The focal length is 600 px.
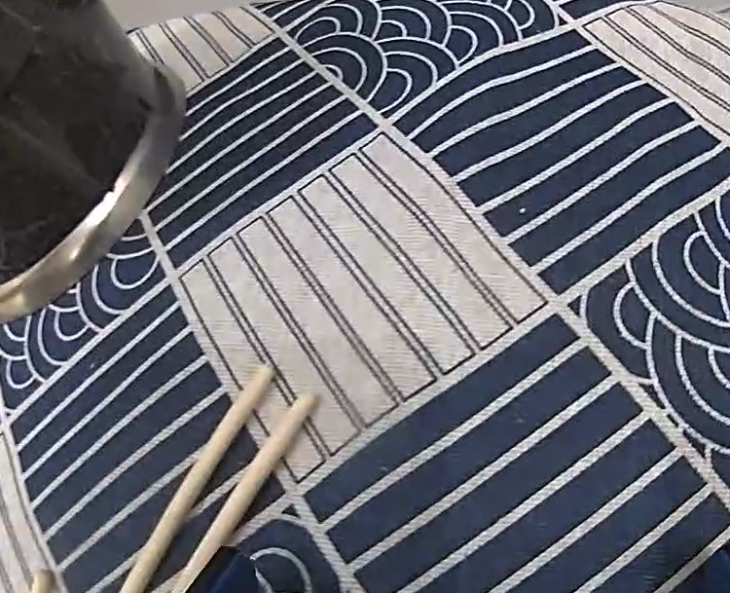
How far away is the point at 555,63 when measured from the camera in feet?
0.554

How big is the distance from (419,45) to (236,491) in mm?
145

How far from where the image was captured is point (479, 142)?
0.161m

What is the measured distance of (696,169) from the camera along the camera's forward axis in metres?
0.140

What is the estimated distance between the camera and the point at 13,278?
17.7 cm

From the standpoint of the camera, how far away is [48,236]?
0.173 metres

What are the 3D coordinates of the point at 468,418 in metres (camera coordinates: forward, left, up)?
(0.126, -0.022, -0.026)

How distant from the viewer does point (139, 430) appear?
148 mm

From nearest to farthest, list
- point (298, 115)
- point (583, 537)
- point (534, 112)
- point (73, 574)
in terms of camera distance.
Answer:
point (583, 537)
point (73, 574)
point (534, 112)
point (298, 115)

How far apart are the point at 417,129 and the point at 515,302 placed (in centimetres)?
6.3

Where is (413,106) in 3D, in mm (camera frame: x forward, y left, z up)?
(173, -13, 57)

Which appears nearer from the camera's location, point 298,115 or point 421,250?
point 421,250

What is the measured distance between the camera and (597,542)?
10.7cm

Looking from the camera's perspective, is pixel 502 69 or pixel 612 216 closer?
pixel 612 216

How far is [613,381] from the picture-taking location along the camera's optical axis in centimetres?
12.1

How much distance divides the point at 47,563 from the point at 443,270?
0.135 metres

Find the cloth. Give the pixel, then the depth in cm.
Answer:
(572, 327), 13.0 cm

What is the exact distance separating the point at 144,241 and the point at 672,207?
15.1 centimetres
